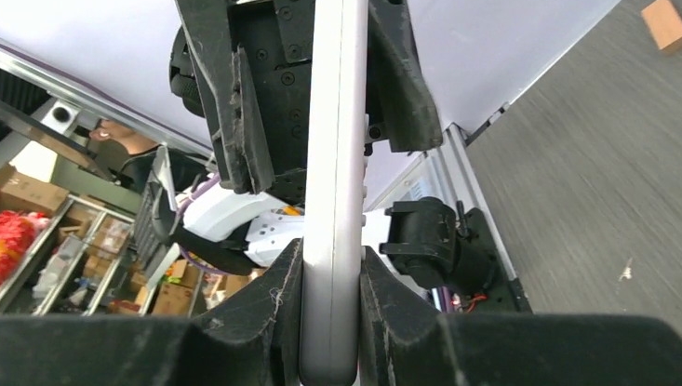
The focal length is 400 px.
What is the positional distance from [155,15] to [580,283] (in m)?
0.651

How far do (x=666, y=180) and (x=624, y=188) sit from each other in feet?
0.118

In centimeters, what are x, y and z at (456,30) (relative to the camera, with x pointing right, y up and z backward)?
(17.4, 24.5, -61.1)

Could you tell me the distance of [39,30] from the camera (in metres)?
0.609

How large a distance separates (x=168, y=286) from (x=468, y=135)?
3616 millimetres

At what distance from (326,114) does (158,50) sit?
0.609 metres

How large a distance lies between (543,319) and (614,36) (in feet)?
1.960

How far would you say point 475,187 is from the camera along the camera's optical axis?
0.594m

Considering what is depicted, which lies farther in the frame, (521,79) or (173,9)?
(521,79)

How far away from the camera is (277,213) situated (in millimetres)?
526

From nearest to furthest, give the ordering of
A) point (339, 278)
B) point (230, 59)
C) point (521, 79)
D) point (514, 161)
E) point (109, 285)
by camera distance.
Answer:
point (339, 278)
point (230, 59)
point (514, 161)
point (521, 79)
point (109, 285)

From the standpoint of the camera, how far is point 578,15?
1.944ft

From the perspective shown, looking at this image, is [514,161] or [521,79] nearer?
[514,161]

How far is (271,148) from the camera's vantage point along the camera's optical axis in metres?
0.189

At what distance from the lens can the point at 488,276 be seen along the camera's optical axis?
0.475 metres

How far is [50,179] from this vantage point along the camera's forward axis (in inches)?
152.76

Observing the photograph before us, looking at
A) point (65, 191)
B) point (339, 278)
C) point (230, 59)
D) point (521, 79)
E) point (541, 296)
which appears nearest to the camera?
point (339, 278)

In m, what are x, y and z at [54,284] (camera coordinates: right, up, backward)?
(-2.312, -0.736, -3.194)

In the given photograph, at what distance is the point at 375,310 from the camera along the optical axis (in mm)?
87

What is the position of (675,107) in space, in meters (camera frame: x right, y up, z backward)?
(0.329, 0.084, -0.394)

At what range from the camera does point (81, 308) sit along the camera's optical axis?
3.272 meters

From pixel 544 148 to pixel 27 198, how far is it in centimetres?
418.1

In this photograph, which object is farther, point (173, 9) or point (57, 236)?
point (57, 236)
